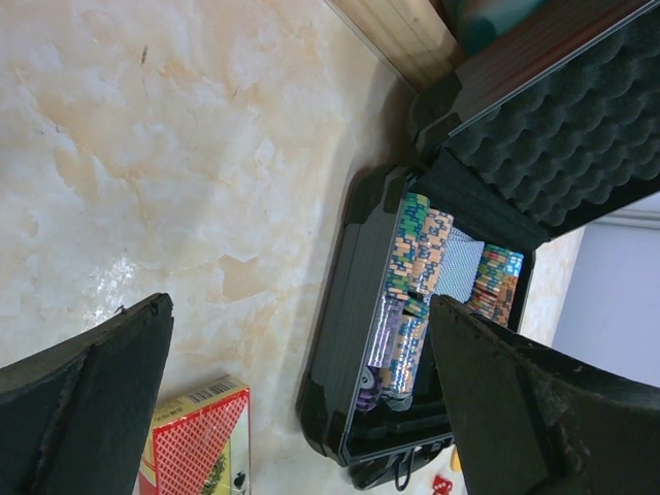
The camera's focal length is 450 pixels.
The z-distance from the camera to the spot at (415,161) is 32.8 centimeters.
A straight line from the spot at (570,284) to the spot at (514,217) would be 64.5 centimeters long.
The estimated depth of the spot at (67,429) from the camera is 7.9 centimeters.
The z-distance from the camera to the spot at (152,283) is 23.0 centimeters.
